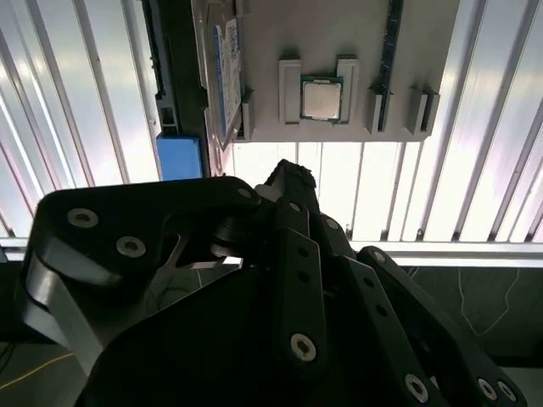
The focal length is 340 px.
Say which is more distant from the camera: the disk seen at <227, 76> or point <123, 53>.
Point <123, 53>.
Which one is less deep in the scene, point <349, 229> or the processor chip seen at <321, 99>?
The processor chip seen at <321, 99>.
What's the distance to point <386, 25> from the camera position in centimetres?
26 cm.
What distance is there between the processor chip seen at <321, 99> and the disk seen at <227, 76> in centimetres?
11 cm.
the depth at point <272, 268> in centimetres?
9 cm.
